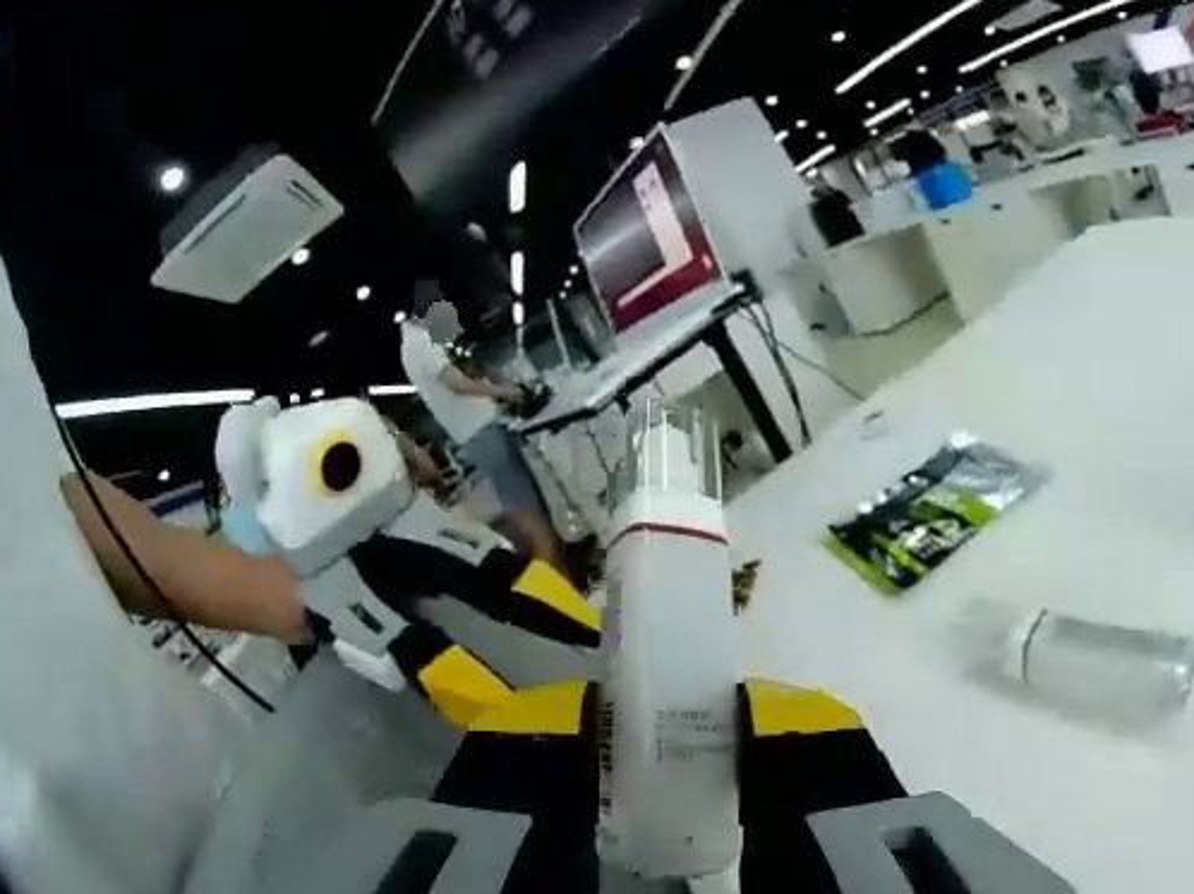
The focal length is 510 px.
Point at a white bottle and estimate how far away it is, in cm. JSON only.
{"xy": [665, 617], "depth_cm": 11.0}
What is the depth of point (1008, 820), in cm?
12.5
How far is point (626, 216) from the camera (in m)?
0.695
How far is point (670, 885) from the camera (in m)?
0.180
